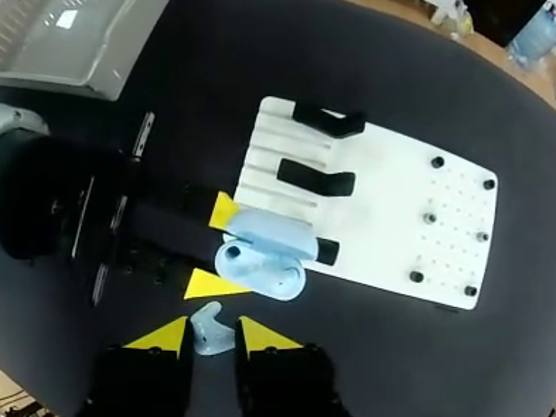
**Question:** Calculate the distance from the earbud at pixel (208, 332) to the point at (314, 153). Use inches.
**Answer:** 8.8 in.

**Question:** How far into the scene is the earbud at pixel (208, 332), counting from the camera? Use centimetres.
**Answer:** 10.3 cm.

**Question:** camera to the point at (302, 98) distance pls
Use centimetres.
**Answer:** 30.4 cm.

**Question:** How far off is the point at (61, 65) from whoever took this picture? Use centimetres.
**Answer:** 31.5 cm.

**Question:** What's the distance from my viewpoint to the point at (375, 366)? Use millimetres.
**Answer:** 274 mm.

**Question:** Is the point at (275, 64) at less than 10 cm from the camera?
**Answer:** No.

